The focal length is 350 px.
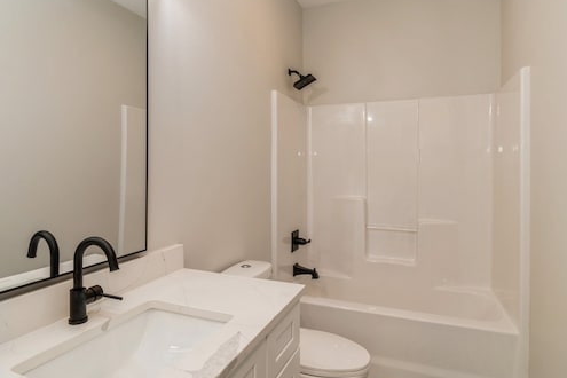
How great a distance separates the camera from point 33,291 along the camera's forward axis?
2.81 ft

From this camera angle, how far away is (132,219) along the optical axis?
1199 millimetres

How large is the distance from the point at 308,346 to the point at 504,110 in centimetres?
192

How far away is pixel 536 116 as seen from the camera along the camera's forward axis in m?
1.86

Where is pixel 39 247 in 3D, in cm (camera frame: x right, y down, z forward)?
(-66, 16, 89)

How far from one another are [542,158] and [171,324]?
183 centimetres

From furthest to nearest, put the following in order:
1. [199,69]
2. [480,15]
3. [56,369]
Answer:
1. [480,15]
2. [199,69]
3. [56,369]

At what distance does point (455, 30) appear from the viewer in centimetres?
265

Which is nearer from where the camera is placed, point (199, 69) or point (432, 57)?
point (199, 69)

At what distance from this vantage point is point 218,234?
1.73 metres

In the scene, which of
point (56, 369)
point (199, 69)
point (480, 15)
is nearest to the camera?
point (56, 369)

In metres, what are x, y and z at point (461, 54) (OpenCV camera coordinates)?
(1.31, -1.00, 2.64)

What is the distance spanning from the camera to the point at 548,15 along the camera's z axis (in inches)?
64.4

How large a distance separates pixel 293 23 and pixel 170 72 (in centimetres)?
174

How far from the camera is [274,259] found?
7.68 feet

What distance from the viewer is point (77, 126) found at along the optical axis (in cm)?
100

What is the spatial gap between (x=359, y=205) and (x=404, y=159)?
50cm

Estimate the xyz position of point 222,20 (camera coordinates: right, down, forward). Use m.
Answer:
(-0.32, -0.87, 1.73)

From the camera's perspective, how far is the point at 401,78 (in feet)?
9.13

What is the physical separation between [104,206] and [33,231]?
0.79ft

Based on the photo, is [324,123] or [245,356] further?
[324,123]

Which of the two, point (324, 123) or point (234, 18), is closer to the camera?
point (234, 18)

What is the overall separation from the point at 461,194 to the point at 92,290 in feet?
8.26
